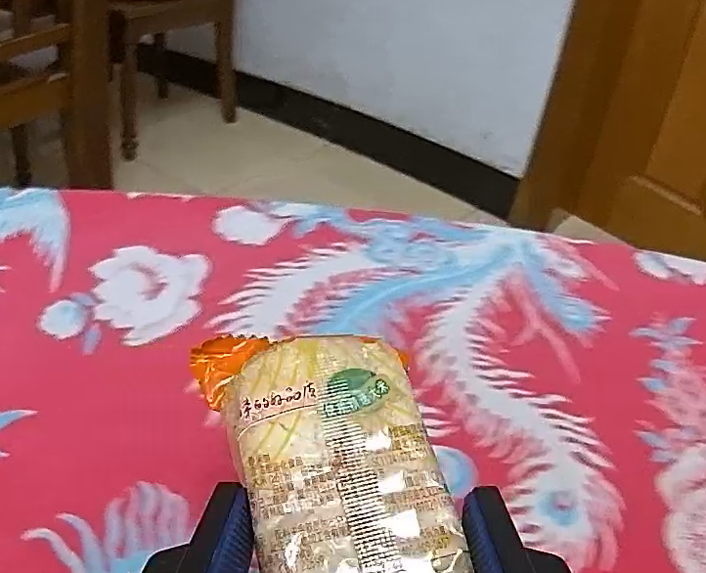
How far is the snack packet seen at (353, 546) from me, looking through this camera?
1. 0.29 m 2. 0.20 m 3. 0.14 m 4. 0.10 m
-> 4
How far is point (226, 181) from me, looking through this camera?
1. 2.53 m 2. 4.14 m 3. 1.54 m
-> 3
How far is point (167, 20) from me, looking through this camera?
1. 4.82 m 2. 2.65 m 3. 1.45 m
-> 3
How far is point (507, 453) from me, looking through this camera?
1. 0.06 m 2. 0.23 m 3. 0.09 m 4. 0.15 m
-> 2
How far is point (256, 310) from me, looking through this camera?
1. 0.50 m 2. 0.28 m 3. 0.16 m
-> 2
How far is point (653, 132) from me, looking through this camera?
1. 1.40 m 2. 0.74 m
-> 1
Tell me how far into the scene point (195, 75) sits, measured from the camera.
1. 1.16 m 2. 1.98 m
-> 2
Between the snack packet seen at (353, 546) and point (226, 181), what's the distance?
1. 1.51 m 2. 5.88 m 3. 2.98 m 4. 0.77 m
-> 1
